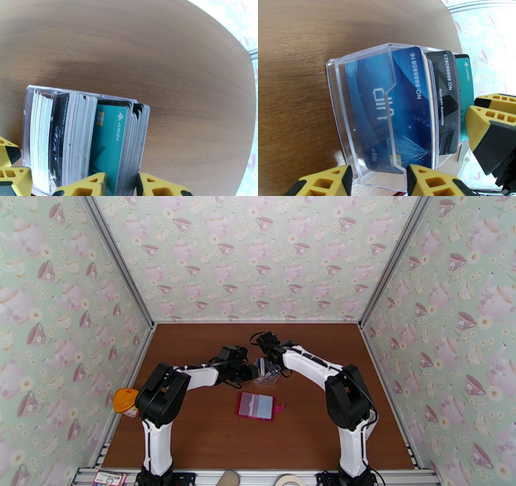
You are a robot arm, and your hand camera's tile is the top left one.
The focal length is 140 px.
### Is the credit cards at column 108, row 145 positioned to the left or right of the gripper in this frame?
For the credit cards at column 108, row 145, it's left.

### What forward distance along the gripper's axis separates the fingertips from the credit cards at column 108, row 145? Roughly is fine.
1 centimeter from the fingertips.

